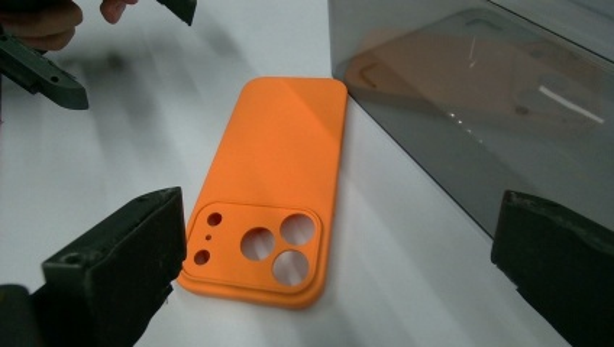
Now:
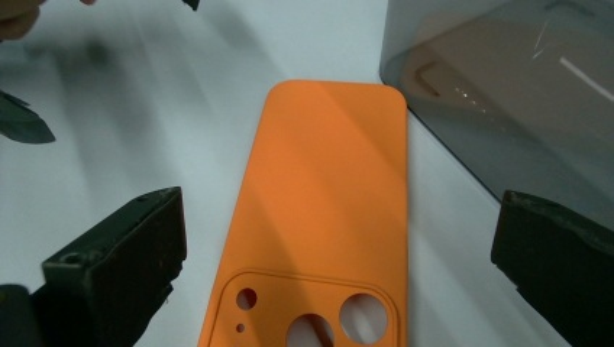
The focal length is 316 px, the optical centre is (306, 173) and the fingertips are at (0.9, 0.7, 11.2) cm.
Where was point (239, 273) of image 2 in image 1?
[210, 203]
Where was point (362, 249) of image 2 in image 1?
[301, 185]
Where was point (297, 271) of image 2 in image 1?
[252, 200]
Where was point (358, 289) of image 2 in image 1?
[295, 211]
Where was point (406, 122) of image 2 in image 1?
[346, 105]
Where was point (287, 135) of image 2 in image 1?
[254, 115]
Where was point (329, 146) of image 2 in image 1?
[285, 122]
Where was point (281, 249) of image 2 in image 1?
[242, 187]
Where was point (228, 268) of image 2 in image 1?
[202, 200]
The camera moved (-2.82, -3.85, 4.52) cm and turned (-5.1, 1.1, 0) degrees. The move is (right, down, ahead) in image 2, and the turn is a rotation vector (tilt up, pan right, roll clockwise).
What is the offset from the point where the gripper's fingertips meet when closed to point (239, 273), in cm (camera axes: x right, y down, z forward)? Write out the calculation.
Same point in image 1: (210, 203)
Lens distortion: small
With the camera's turn undone = (210, 203) rotated by (5.1, -1.1, 0) degrees = (204, 175)
Parallax in y = 175 - 273 = -98 px
Pixels from centre = 175 - 173 = 2 px
Depth = (focal length * move down - pixels from centre * move ahead) / parallax = (316 * (-3.85) - 2 * 4.52) / (-98) = (-1216.6 - 9.04) / (-98) = -1225.64 / (-98) = 12.5 cm
Right of the camera = (x - centre x) * depth / focal length = (239 - 306) * 12.5 / 316 = -2.7 cm
Down from the camera = (y - centre y) * depth / focal length = (273 - 173) * 12.5 / 316 = 4.0 cm
From the fingertips = (right, down, depth) - fingertips = (-2.7, 4.0, 12.5) - (0.9, 0.7, 11.2) = (-3.6, 3.3, 1.3) cm
Between the fingers? no
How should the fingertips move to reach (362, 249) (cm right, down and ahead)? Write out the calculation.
Same point in image 1: (301, 185)
Lens distortion: small
With the camera's turn undone = (301, 185) rotated by (5.1, -1.1, 0) degrees = (295, 157)
Parallax in y = 157 - 249 = -92 px
Pixels from centre = 157 - 173 = -16 px
Depth = (focal length * move down - pixels from centre * move ahead) / parallax = (316 * (-3.85) - (-16) * 4.52) / (-92) = (-1216.6 - (-72.32)) / (-92) = -1144.28 / (-92) = 12.4 cm
Right of the camera = (x - centre x) * depth / focal length = (362 - 306) * 12.4 / 316 = 2.2 cm
Down from the camera = (y - centre y) * depth / focal length = (249 - 173) * 12.4 / 316 = 3.0 cm
From the fingertips = (right, down, depth) - fingertips = (2.2, 3.0, 12.4) - (0.9, 0.7, 11.2) = (1.3, 2.3, 1.2) cm
Between the fingers? no
